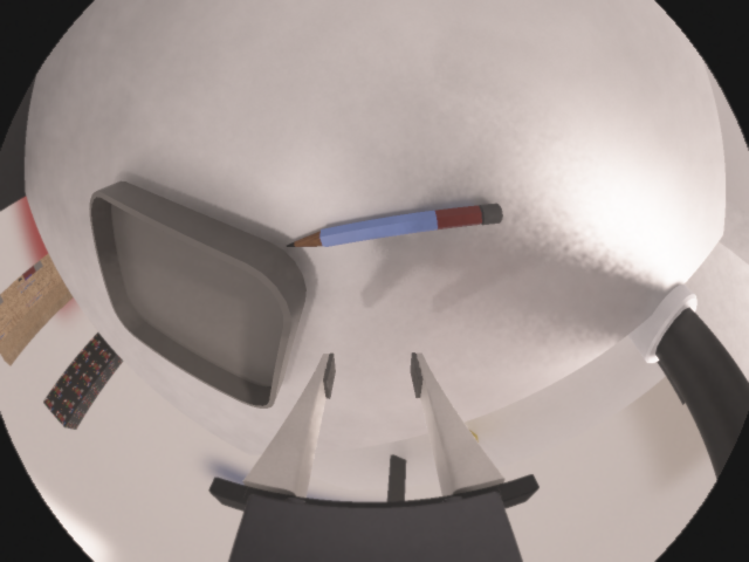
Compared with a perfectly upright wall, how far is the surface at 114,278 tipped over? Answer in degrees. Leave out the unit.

0

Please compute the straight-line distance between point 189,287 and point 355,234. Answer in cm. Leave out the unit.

13

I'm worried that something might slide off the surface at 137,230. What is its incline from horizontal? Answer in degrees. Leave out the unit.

0

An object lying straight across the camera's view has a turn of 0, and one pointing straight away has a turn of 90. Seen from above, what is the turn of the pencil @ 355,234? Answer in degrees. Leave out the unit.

12

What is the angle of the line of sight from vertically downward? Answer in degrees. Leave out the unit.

32

